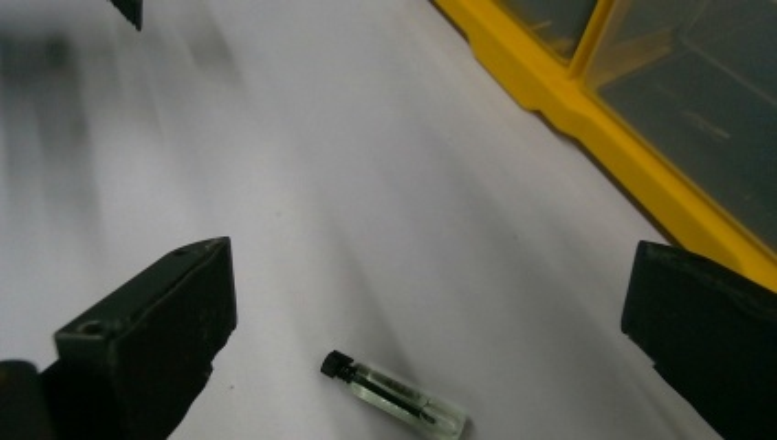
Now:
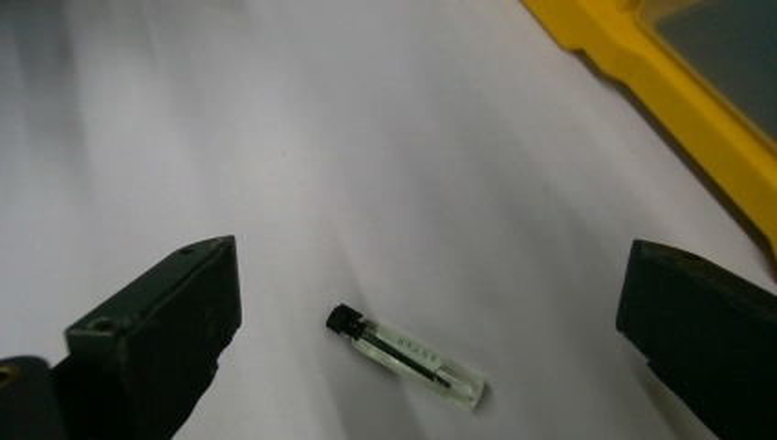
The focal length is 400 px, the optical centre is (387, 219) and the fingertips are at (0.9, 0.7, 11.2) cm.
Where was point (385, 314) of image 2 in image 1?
[375, 357]
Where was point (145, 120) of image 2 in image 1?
[152, 186]
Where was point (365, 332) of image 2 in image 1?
[356, 376]
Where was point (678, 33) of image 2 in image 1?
[618, 97]
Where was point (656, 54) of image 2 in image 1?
[600, 115]
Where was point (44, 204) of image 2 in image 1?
[59, 266]
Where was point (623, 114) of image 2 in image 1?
[580, 166]
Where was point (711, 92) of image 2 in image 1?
[649, 147]
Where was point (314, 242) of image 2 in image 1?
[307, 294]
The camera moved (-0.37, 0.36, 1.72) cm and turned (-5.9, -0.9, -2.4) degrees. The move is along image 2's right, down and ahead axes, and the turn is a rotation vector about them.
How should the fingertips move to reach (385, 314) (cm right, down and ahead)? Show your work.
In image 1: (375, 357)
Lens distortion: small
Without the rotation = (375, 357) rotated by (5.9, 0.9, 2.4) degrees = (377, 312)
Parallax in x = 377 - 385 = -8 px, too small to triangulate
Depth ≈ 13.6 cm
Right of the camera = (x - centre x) × depth / focal length = (385 - 387) × 13.6 / 400 = -0.1 cm
Down from the camera = (y - centre y) × depth / focal length = (314 - 219) × 13.6 / 400 = 3.2 cm
From the fingertips = (right, down, depth) - fingertips = (-0.1, 3.2, 13.6) - (0.9, 0.7, 11.2) = (-1.0, 2.5, 2.4) cm
Would closing now pinch that exact spot? no
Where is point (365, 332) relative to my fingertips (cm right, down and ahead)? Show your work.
In image 1: (356, 376)
Lens distortion: small
Without the rotation = (356, 376) rotated by (5.9, 0.9, 2.4) degrees = (358, 329)
Parallax in x = 358 - 365 = -7 px, too small to triangulate
Depth ≈ 12.7 cm
Right of the camera = (x - centre x) × depth / focal length = (365 - 387) × 12.7 / 400 = -0.7 cm
Down from the camera = (y - centre y) × depth / focal length = (332 - 219) × 12.7 / 400 = 3.6 cm
From the fingertips = (right, down, depth) - fingertips = (-0.7, 3.6, 12.7) - (0.9, 0.7, 11.2) = (-1.6, 2.9, 1.5) cm
Would closing now pinch that exact spot? no
